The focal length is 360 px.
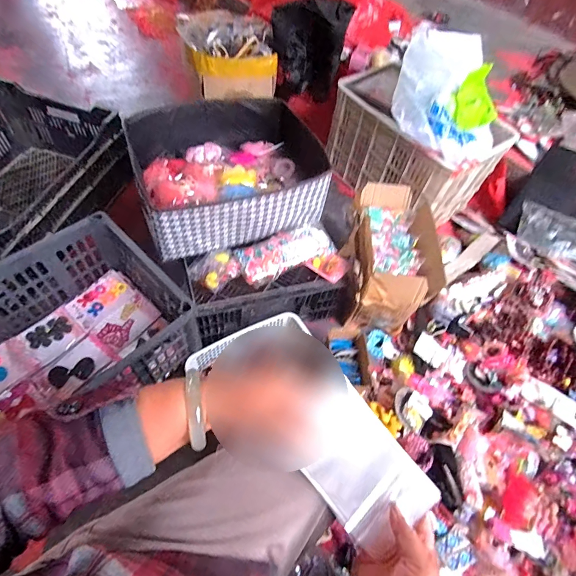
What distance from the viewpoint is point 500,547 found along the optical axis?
0.715m

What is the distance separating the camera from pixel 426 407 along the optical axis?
0.846 metres

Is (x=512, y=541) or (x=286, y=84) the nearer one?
(x=512, y=541)

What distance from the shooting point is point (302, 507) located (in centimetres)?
36.8

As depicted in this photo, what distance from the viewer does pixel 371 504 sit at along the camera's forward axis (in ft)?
1.125

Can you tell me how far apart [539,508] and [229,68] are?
4.962ft

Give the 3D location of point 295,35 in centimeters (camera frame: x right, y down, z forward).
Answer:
(2.8, -92.1, 130.0)

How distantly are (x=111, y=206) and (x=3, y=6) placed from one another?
1.606m

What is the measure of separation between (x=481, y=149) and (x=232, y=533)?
1091mm

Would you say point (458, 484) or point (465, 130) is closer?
point (458, 484)

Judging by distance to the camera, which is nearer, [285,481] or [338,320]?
[285,481]

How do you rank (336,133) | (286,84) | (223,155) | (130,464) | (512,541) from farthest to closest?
1. (286,84)
2. (336,133)
3. (223,155)
4. (512,541)
5. (130,464)

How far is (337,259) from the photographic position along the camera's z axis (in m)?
0.878

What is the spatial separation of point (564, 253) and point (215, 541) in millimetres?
1287

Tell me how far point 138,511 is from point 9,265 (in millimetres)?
600

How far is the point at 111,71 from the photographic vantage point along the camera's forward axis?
1614 mm

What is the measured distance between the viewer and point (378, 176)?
120.1 cm

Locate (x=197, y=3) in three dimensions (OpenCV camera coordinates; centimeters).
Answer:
(-48.6, -152.3, 191.1)

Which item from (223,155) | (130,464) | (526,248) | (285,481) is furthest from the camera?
(526,248)

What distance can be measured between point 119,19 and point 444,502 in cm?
249.5

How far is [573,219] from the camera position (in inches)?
46.15

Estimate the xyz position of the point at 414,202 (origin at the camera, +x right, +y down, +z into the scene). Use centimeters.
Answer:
(39.8, -27.0, 112.1)

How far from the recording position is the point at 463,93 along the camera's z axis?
3.148 ft
